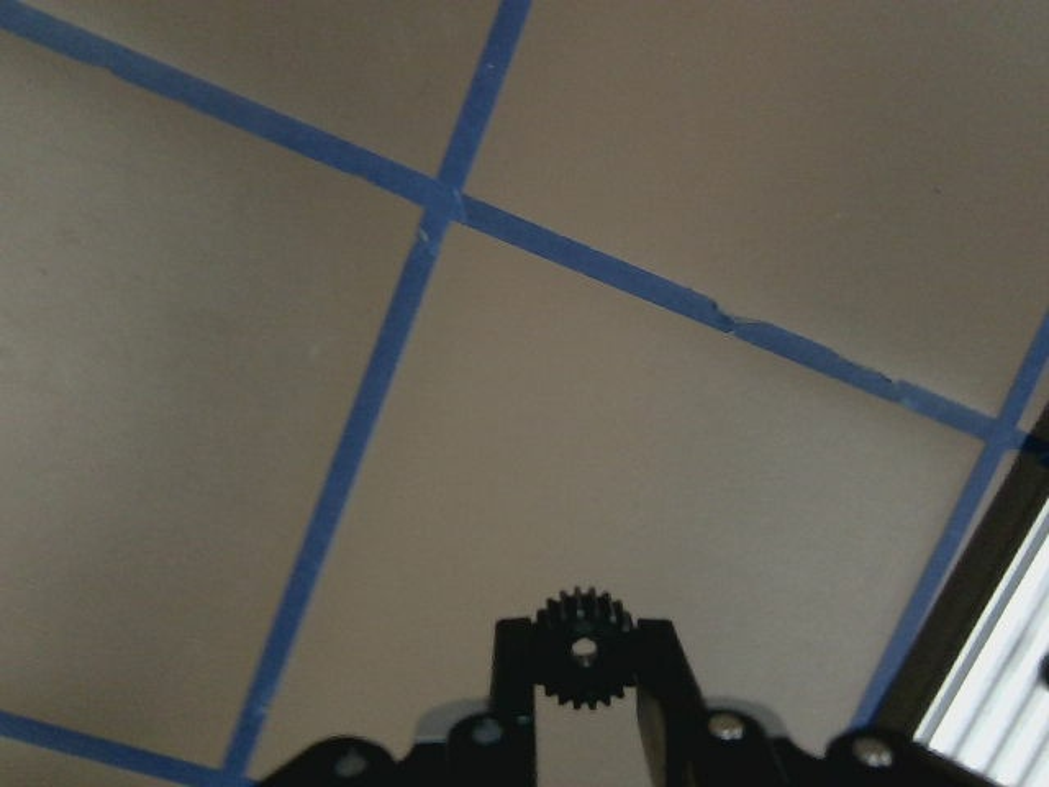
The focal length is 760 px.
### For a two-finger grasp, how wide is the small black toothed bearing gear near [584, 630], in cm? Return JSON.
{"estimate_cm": 1.9}

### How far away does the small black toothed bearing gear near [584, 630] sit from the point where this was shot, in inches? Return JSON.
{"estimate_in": 5.8}

